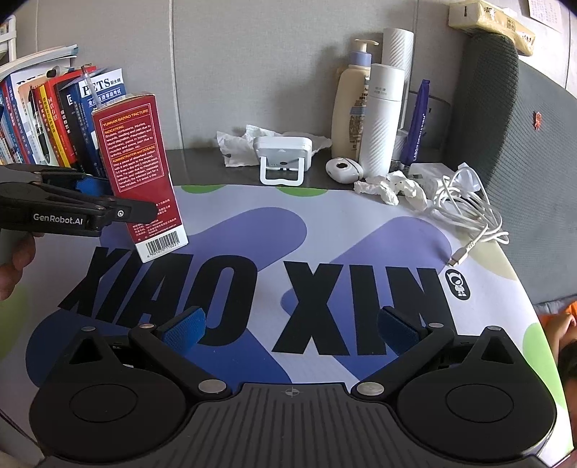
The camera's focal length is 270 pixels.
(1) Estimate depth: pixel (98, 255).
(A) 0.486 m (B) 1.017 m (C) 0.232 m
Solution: C
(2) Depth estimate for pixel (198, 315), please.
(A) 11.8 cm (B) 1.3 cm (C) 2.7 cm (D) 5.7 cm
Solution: A
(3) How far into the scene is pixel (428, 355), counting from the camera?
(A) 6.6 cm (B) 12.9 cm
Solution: A
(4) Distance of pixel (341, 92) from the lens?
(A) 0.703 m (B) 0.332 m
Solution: B
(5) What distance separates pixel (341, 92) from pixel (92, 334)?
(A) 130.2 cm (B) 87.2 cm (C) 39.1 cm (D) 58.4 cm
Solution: C
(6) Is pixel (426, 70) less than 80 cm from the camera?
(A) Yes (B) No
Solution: A
